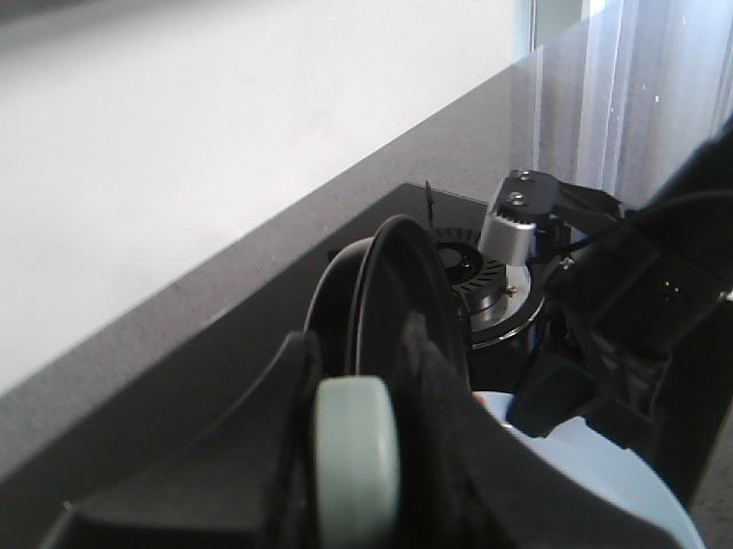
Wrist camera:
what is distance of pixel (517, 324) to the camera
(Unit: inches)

About 18.8 in.

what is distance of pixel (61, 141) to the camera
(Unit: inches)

About 19.5 in.

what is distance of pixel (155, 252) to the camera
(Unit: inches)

About 23.7 in.

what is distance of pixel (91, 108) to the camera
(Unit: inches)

About 20.0 in.

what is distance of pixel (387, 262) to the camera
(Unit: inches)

About 9.0 in.

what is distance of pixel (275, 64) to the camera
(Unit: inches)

About 25.5 in.

